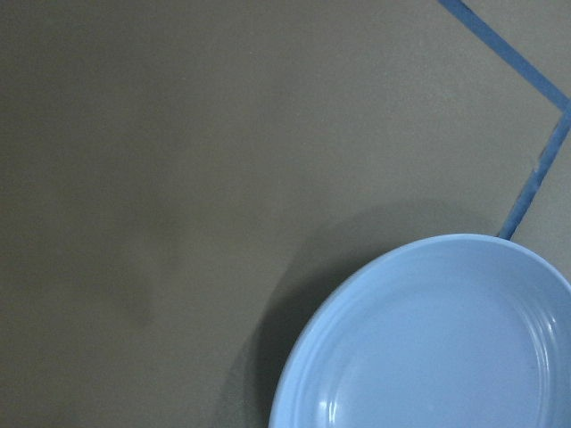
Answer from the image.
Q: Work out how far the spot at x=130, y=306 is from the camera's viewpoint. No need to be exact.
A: 0.20 meters.
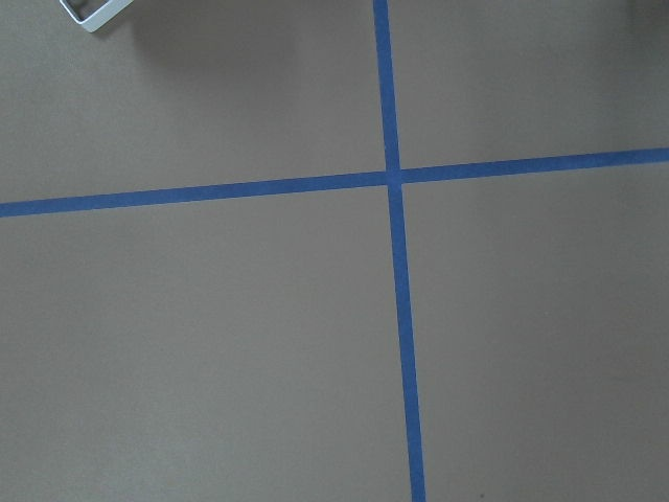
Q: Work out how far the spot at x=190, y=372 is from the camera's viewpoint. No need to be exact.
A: 0.35 meters.
